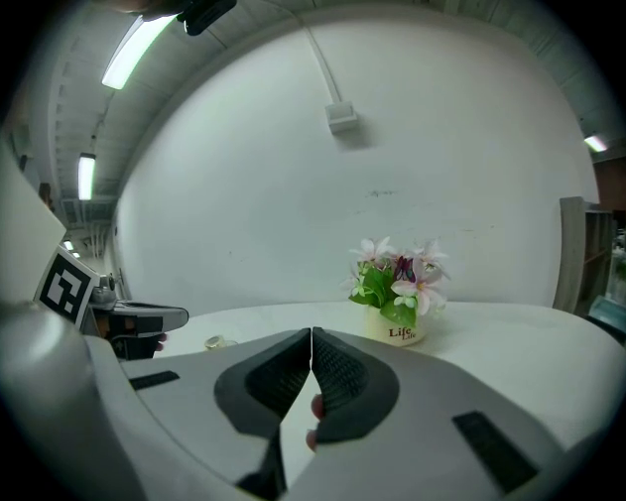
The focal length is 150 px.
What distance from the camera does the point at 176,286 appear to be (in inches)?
29.67

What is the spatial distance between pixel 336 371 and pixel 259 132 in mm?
687

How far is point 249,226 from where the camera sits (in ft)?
1.706

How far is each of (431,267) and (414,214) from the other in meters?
0.263

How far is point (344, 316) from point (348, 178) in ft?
1.262

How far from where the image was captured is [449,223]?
33.7 cm

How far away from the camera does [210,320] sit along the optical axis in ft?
1.390

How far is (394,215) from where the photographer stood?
1.255 ft

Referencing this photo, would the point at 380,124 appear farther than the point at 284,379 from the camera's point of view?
Yes

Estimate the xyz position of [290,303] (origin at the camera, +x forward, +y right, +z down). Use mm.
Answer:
(505, -80, 184)

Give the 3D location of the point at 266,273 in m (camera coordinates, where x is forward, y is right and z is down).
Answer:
(0.520, -0.167, 0.081)

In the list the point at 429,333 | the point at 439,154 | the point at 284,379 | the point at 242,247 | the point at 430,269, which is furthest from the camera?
the point at 242,247

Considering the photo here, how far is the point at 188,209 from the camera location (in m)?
0.625

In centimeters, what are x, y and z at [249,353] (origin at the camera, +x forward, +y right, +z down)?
(7.0, -3.6, 5.8)

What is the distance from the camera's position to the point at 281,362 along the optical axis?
0.072 metres

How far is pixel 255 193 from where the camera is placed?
49.8cm

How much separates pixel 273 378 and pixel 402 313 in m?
0.177

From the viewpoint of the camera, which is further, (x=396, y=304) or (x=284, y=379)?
(x=396, y=304)

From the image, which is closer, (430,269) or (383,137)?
(430,269)

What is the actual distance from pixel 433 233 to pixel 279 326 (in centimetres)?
49.4

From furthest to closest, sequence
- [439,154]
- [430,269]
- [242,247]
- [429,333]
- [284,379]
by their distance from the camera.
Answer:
[242,247] → [439,154] → [429,333] → [430,269] → [284,379]

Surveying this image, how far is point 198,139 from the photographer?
1.865 ft

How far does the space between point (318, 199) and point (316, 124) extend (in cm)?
26.2
